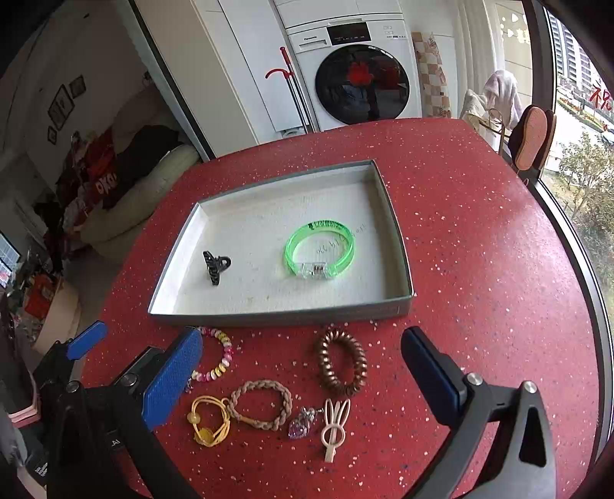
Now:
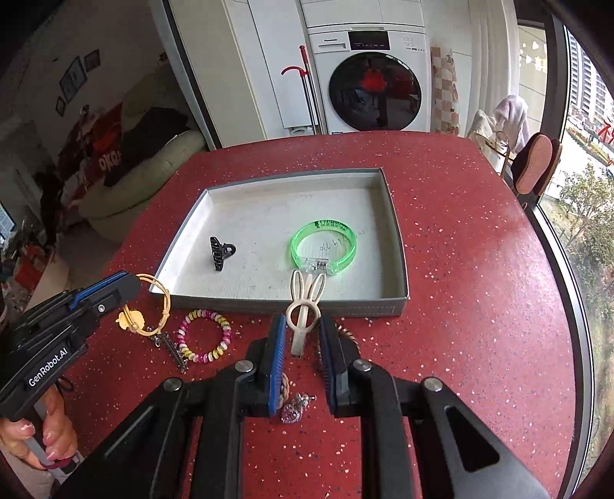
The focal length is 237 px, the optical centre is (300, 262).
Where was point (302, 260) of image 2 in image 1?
[298, 266]
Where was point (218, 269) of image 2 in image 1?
[214, 283]
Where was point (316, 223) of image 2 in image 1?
[310, 225]
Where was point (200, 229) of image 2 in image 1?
[195, 244]
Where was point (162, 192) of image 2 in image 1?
[157, 210]
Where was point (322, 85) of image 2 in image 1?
[308, 84]
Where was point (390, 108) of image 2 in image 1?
[380, 99]
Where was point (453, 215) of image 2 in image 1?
[454, 201]
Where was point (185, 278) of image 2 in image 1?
[183, 296]
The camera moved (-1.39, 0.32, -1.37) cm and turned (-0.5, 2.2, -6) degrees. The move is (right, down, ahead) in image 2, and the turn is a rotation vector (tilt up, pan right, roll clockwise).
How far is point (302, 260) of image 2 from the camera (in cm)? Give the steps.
Match in image 1: (298, 266)
Lens distortion: small
Without the rotation = (298, 266) rotated by (0.5, -2.2, 6) degrees = (289, 263)
Parallax in x = 289 - 302 = -13 px
Pixels from centre = 289 - 300 = -11 px
Depth = (focal length * move right - pixels from centre * move ahead) / parallax = (237 * (-1.39) - (-11) * (-1.37)) / (-13) = (-329.43 - 15.07) / (-13) = -344.5 / (-13) = 26.5 cm
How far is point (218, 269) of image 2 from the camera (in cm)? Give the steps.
Match in image 1: (214, 283)
Lens distortion: small
Without the rotation = (214, 283) rotated by (0.5, -2.2, 6) degrees = (202, 272)
Parallax in x = 202 - 218 = -16 px
Pixels from centre = 202 - 300 = -98 px
Depth = (focal length * move right - pixels from centre * move ahead) / parallax = (237 * (-1.39) - (-98) * (-1.37)) / (-16) = (-329.43 - 134.26) / (-16) = -463.69 / (-16) = 29.0 cm
